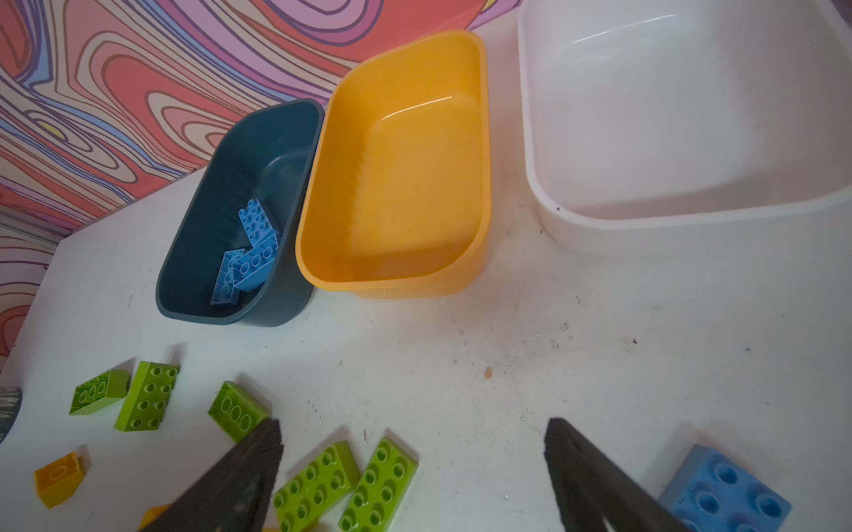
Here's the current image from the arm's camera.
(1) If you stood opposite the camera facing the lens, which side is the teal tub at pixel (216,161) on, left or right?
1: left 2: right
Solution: 2: right
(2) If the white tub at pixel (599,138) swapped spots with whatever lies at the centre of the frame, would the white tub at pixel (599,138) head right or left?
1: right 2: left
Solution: 2: left
